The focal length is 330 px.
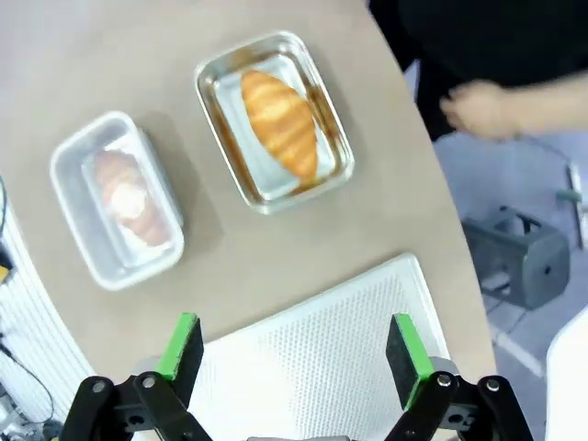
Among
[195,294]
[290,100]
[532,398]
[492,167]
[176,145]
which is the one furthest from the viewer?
[532,398]

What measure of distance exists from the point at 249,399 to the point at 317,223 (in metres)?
0.281

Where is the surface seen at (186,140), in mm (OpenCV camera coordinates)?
(-135, -108, 390)

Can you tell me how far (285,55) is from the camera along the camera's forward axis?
0.368 meters

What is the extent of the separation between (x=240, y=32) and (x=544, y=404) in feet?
8.459

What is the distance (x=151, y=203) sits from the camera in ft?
1.208

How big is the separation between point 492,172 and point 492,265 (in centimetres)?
45.5

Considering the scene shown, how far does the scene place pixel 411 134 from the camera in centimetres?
40.1

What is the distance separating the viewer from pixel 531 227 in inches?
44.06

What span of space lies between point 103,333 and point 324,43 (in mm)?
511

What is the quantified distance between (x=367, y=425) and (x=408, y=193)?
0.374 meters

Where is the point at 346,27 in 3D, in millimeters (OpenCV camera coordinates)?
(67, -259, 375)

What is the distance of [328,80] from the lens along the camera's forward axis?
387mm

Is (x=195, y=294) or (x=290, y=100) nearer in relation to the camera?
(x=290, y=100)

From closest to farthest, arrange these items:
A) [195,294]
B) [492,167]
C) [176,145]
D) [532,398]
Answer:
[176,145] < [195,294] < [492,167] < [532,398]

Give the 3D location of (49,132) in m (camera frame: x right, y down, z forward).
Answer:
(-0.356, -0.137, 0.376)

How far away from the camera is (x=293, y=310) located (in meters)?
0.429

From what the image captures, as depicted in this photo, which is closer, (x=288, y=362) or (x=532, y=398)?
(x=288, y=362)

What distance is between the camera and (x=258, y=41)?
12.80 inches

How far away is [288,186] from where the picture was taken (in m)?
0.401

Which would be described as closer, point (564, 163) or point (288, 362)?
point (288, 362)

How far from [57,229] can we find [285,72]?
38.5 cm

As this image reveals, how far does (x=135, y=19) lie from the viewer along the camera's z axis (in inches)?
14.10
